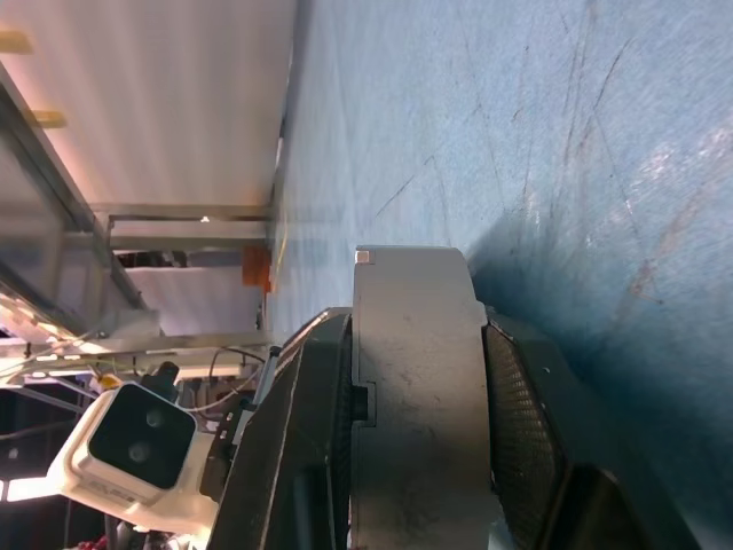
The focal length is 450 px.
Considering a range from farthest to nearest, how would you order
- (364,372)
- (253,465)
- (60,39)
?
(60,39)
(364,372)
(253,465)

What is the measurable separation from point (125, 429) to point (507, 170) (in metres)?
0.19

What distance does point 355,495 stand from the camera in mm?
76

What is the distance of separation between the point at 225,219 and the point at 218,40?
16.86 inches

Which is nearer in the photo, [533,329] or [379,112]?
[533,329]

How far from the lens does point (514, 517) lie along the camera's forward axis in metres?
0.07

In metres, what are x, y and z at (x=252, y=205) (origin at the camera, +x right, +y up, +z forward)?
(-0.239, 0.155, 0.997)

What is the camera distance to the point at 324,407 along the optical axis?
66 millimetres

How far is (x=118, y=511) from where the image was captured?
0.20m

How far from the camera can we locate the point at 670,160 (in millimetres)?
76

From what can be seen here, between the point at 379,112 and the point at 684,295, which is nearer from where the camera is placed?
the point at 684,295

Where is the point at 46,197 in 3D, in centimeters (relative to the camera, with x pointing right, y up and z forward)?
(-57.4, 14.4, 81.8)

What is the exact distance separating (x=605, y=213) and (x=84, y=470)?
0.671 feet

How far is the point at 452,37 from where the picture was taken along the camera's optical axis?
0.510 feet

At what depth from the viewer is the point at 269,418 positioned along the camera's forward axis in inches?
2.63

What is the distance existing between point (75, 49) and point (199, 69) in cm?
17.3

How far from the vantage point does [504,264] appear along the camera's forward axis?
0.410 feet

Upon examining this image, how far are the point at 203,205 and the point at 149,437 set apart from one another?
84.9cm

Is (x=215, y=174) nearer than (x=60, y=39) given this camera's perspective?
No

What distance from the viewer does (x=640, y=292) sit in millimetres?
82

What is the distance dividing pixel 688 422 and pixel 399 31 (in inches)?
7.67

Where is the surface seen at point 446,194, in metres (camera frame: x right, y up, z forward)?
(0.031, 0.030, 0.164)

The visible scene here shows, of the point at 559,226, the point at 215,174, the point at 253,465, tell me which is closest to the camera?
the point at 253,465
